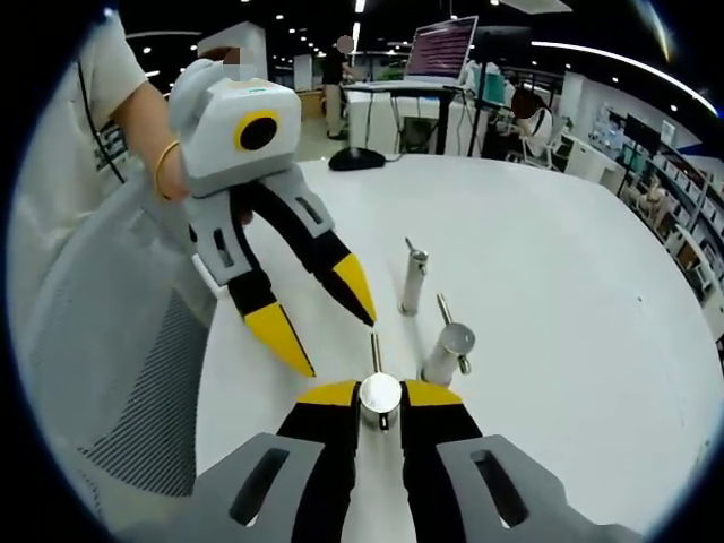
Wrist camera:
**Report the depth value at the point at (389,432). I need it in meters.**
0.14 meters.

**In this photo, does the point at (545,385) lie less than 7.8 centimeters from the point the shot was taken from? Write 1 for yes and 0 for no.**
0

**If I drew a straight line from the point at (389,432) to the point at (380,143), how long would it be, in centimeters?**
212 centimeters.

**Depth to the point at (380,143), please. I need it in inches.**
73 inches.

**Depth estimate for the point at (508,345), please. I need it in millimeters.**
182 millimeters.

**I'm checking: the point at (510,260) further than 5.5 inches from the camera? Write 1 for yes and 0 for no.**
1

